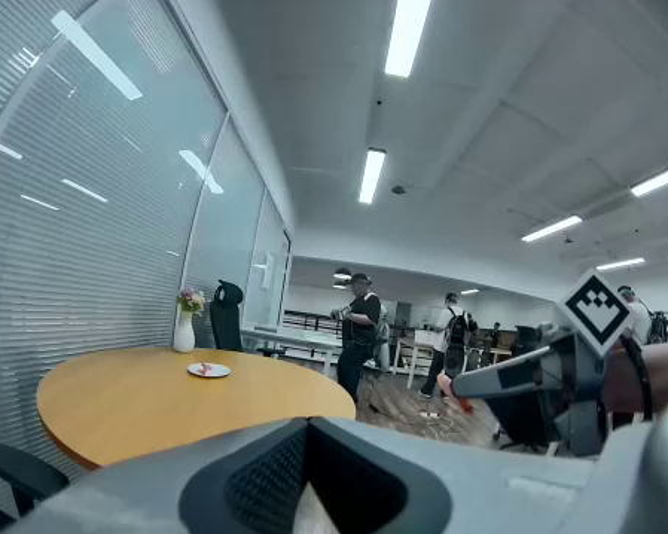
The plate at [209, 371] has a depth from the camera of 66.8 cm.
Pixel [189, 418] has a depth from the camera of 35.0 cm.
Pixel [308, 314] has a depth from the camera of 457.1 cm.
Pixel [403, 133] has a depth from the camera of 307.0 cm.
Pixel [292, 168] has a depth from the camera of 357.3 cm.
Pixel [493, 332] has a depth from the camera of 491.3 cm.
